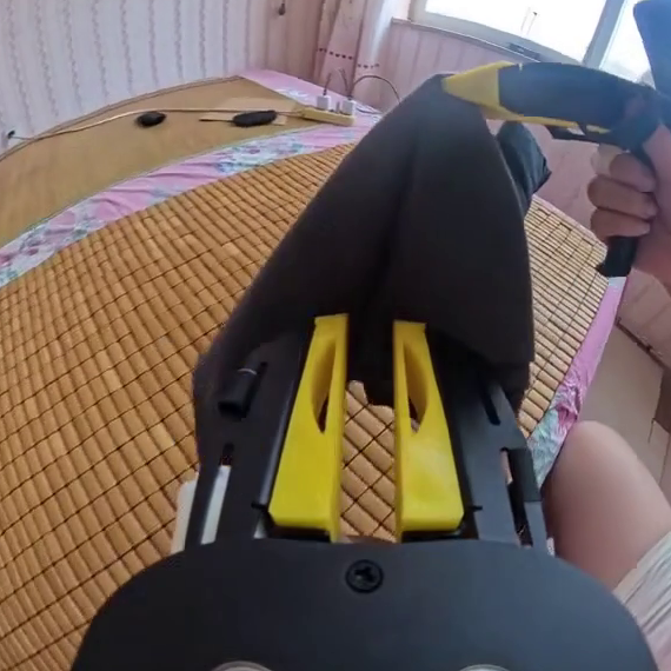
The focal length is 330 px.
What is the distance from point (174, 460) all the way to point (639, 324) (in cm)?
204.6

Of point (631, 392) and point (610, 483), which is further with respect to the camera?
point (631, 392)

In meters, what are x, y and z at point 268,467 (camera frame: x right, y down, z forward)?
(-0.015, 0.030, 0.072)

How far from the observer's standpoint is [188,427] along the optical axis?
430 mm

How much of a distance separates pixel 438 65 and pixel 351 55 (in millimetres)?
543

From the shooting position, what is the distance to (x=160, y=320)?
1.739 feet

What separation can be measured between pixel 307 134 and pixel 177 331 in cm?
84.3

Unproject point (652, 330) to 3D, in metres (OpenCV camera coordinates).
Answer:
(1.668, -0.001, 1.237)

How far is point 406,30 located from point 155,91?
4.623 ft

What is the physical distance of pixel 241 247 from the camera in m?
0.648

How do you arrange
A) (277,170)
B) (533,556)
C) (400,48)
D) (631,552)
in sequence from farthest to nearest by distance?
(400,48)
(277,170)
(631,552)
(533,556)

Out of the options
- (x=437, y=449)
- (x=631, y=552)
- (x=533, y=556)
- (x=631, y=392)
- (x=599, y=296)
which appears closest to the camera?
(x=533, y=556)

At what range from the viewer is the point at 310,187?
31.24 inches

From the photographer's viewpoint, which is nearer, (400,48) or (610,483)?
(610,483)

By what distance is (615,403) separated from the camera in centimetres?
111.6

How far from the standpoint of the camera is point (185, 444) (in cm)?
41.6

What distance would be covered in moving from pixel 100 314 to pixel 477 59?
6.061ft

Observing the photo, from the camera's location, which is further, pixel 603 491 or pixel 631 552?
pixel 603 491

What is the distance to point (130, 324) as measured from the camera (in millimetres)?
519

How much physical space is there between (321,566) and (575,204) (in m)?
1.801

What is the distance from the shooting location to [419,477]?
2.68 inches

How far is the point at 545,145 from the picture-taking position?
1.215 m

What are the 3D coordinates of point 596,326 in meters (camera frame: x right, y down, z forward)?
(0.582, -0.012, 0.597)
